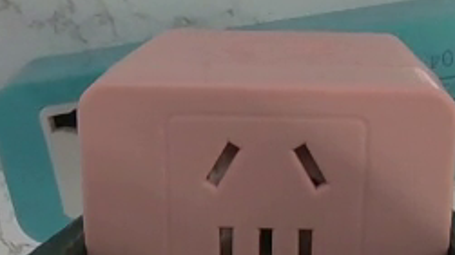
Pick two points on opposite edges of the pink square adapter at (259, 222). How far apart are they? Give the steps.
Physical size ≈ 5.7 cm
Edge pixels: (84, 217), (448, 228)
Size in pixels = √((448 - 84)² + (228 - 217)²) = 364 px
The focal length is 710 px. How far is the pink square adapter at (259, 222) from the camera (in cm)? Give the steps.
Depth = focal length × physical size / size in pixels = 710 × 5.7 / 364 = 11.1 cm
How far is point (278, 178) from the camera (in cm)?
11.0
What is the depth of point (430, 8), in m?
0.200
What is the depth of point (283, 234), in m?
0.112
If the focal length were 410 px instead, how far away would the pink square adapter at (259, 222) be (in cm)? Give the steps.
Depth = focal length × physical size / size in pixels = 410 × 5.7 / 364 = 6.4 cm
